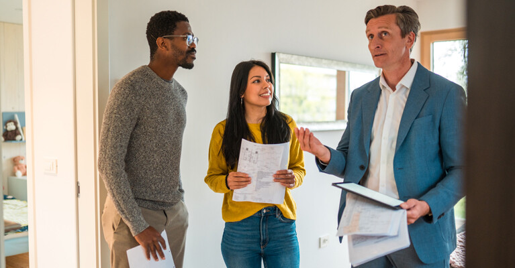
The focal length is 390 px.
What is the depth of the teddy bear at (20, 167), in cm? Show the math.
Edges: (18, 155), (20, 177)
Physical size ~ 35.1 cm
Apparent size = sqrt((20 - 18)**2 + (177 - 155)**2) = 22 px
Depth = focal length * physical size / apparent size = 390 * 35.1 / 22 = 622.2 cm
